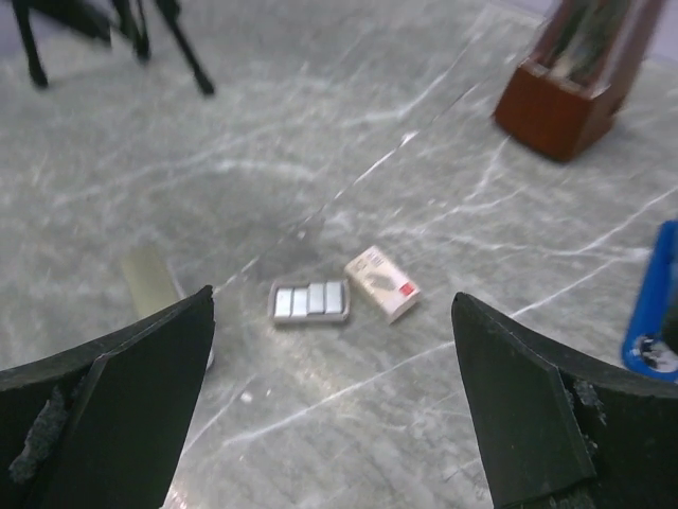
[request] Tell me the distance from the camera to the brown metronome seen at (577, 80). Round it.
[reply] 0.36 m
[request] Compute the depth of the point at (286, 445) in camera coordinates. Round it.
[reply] 0.27 m
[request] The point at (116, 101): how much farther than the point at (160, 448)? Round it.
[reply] 0.38 m
